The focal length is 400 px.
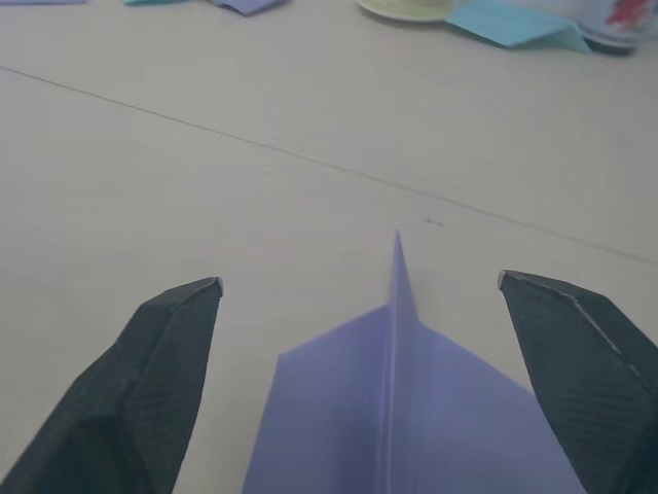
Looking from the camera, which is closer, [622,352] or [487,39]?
[622,352]

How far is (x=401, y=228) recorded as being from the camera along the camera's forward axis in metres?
0.235

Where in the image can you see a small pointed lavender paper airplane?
[411, 412]

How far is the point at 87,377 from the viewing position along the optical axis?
6.2cm

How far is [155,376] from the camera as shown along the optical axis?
64 mm

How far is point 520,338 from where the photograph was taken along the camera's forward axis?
0.094m

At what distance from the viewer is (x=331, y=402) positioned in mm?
153

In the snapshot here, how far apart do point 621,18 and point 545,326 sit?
0.466m

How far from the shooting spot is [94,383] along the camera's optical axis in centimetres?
6.0

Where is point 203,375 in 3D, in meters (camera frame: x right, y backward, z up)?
(-0.027, -0.087, -0.028)

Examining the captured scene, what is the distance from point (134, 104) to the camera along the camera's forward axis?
0.320 m

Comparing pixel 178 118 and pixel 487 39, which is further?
pixel 487 39

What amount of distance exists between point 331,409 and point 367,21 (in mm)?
448

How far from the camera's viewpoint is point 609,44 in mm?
419

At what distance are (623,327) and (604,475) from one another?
24 mm

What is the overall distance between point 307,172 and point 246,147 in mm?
52

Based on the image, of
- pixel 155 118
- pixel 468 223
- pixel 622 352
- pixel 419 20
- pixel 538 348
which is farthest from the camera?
pixel 419 20

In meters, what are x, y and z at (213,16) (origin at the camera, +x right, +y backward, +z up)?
(-0.132, -0.455, 0.258)
